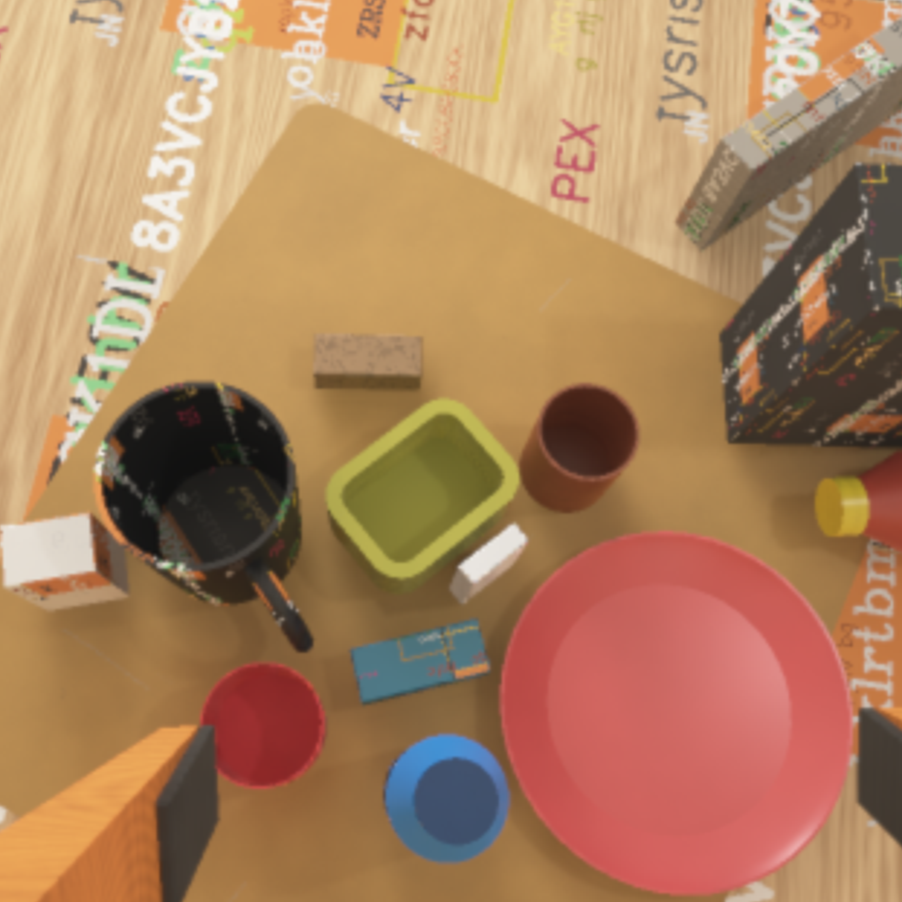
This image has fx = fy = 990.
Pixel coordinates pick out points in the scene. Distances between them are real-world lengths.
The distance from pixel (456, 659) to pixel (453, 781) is 13.0 cm.
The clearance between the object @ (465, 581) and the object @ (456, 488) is 1.1 cm.
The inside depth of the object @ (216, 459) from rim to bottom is 10.1 cm.
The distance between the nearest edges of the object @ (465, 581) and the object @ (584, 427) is 3.4 cm.
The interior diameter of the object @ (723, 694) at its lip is 17.2 cm.
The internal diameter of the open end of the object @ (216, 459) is 7.8 cm.
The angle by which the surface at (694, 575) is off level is 24 degrees.
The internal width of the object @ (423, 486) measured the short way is 5.0 cm.
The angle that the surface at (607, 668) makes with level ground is 0 degrees.
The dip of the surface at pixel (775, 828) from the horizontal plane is 28 degrees.
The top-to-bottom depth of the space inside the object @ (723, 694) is 1.3 cm.
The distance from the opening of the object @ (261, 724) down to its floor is 4.2 cm.
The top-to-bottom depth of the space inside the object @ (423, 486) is 3.7 cm.
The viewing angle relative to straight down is 19 degrees.
